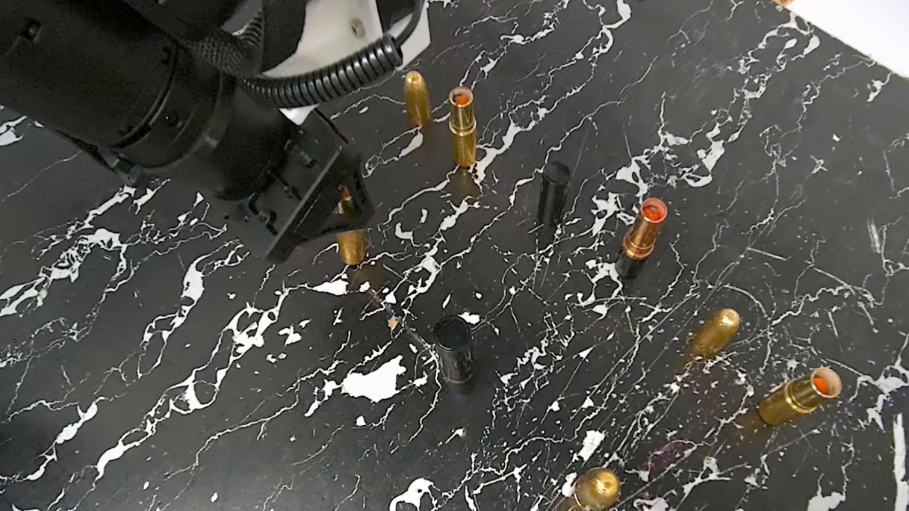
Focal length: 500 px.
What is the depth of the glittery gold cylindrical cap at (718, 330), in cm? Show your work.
True size ≈ 3.9 cm
Opposite edges: (697, 354), (736, 311)
Size in pixels = √((736 − 697)² + (354 − 311)²) = 58 px
Depth = focal length × true size ÷ size in pixels = 500 × 3.9 ÷ 58 = 33.6 cm
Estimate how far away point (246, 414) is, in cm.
32.5
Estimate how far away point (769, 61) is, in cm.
43.8
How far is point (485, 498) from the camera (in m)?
0.31
